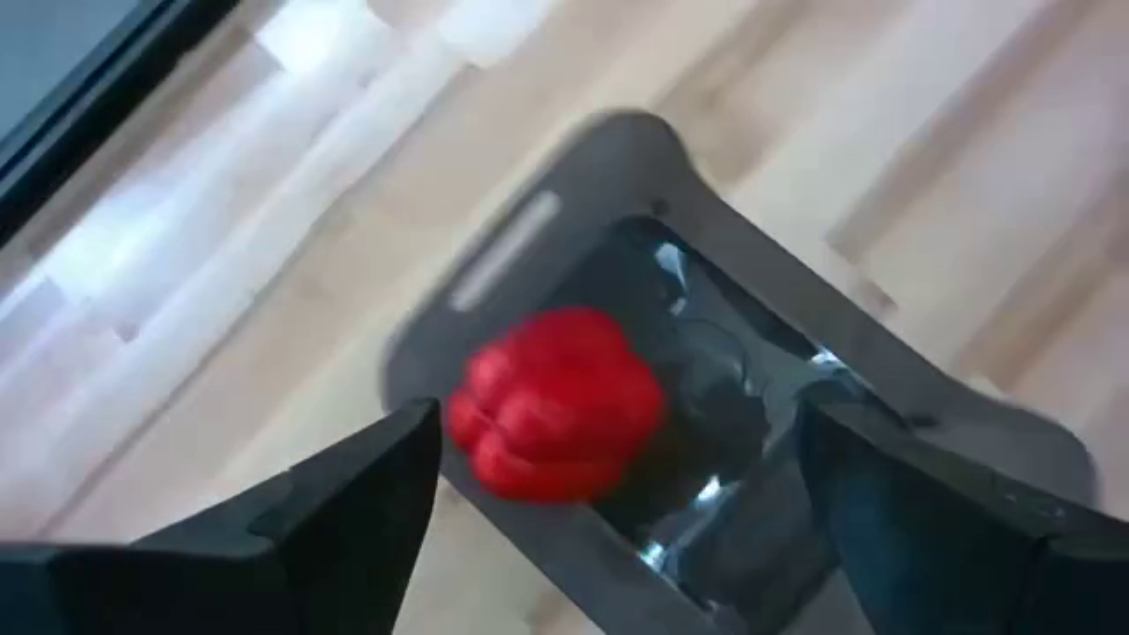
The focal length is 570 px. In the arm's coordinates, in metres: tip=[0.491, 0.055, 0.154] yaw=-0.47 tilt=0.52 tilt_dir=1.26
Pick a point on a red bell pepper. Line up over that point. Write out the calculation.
Red bell pepper: at (556, 404)
Spot straight below the gripper: (624, 421)
Error right in the picture ≈ -0.023 m
Error up in the picture ≈ 0.005 m
Picture right, in the arm's axes = (cos(yaw), sin(yaw)) = (cos(-0.47), sin(-0.47)) = (0.892, -0.453)
Picture up, in the arm's axes = (-sin(yaw), cos(yaw)) = (0.453, 0.892)
Move = error right × picture right + error up × picture up = -0.023 × (0.892, -0.453) + 0.005 × (0.453, 0.892) = (-0.018, 0.015) m
Goal = tip + move = (0.491, 0.055) + (-0.018, 0.015) = (0.473, 0.070) m
Distance to move = √((-0.018)² + 0.015²) = 0.023 m
Lined up already (within 0.02 m)? 0.023 ≥ 0.02, so no
